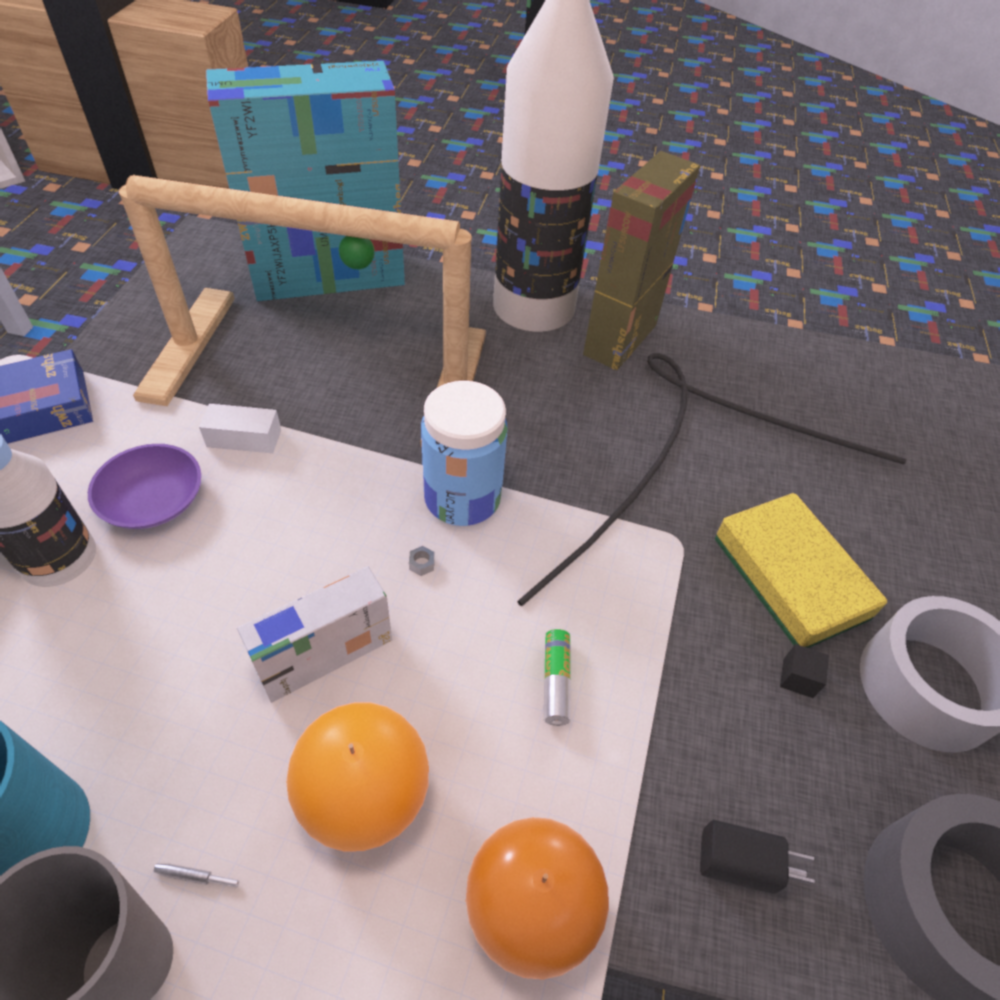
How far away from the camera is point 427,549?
1.909ft

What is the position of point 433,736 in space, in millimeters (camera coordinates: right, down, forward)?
(-45, 159, 501)

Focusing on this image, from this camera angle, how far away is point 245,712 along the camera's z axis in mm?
504

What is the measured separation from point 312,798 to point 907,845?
1.118 feet

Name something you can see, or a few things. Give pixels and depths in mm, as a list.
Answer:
- charger (748, 857): 441 mm
- box (311, 158): 674 mm

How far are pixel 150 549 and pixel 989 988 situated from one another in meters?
0.600

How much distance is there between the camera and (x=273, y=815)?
46.5 cm

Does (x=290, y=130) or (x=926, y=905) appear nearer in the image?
(x=926, y=905)

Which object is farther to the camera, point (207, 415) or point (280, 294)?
point (280, 294)

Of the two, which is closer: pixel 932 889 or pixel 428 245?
pixel 932 889

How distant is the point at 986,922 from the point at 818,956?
0.362 feet

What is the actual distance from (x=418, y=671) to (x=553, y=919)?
0.197 metres

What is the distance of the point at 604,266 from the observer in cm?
66.7

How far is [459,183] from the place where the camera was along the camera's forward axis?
2074 millimetres

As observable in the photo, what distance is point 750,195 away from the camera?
2.123m

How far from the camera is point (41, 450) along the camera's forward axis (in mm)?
634

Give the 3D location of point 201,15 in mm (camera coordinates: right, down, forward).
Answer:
(-672, -1090, 1680)

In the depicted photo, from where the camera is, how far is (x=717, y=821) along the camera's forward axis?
45.4 cm
